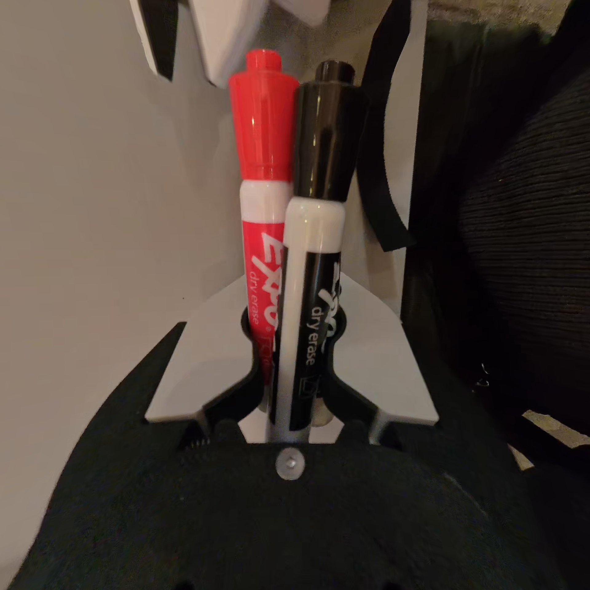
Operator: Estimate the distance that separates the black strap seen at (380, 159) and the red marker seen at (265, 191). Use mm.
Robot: 143 mm.
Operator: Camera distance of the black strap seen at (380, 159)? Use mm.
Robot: 176 mm.
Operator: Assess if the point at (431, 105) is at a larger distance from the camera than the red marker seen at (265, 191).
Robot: Yes.
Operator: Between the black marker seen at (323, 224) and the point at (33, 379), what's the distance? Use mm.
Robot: 229 mm.
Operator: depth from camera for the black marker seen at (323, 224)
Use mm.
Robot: 64 mm.
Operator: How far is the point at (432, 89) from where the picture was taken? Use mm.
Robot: 247 mm.
